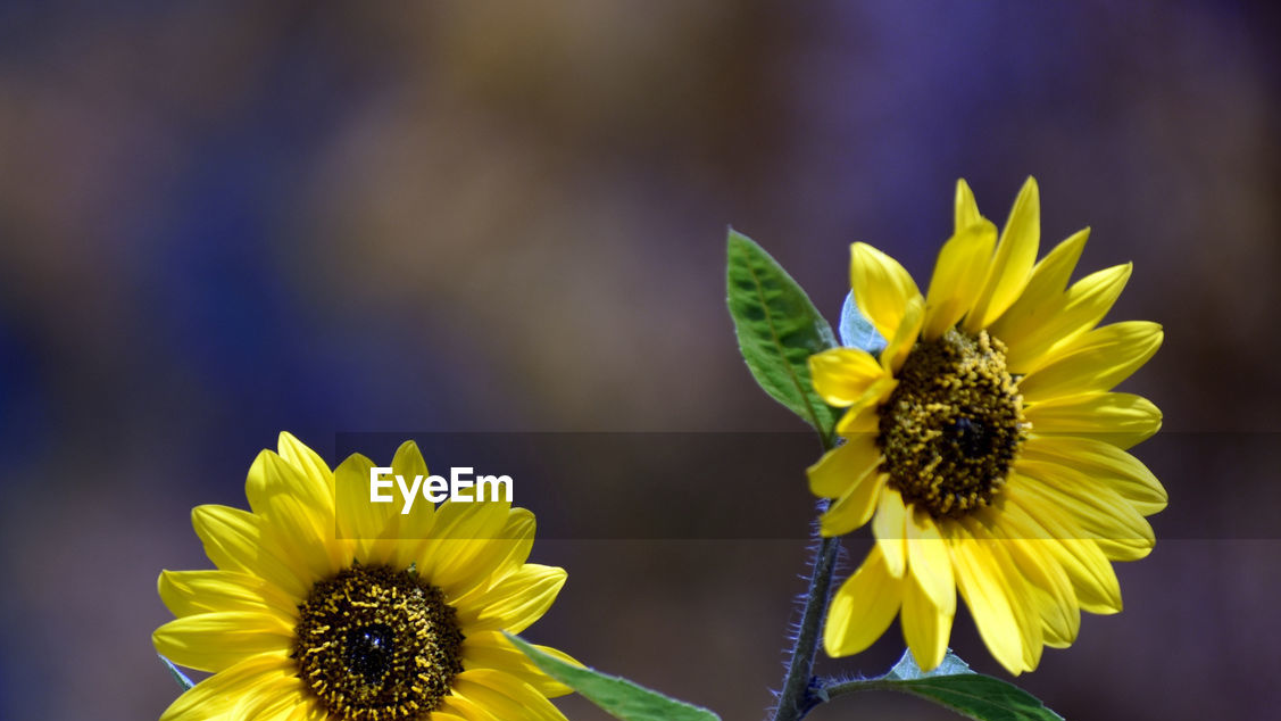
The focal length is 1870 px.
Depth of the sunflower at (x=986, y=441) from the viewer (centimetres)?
It's 38.4 cm away.
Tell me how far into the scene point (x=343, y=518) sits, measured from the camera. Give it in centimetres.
Approximately 40.8 cm.
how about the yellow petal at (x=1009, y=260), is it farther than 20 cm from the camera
yes
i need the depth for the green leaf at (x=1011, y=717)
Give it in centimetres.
37.1 cm.
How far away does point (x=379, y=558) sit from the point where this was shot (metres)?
0.422 m from the camera.
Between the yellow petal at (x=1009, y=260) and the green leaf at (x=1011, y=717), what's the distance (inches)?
Just about 3.6 in.
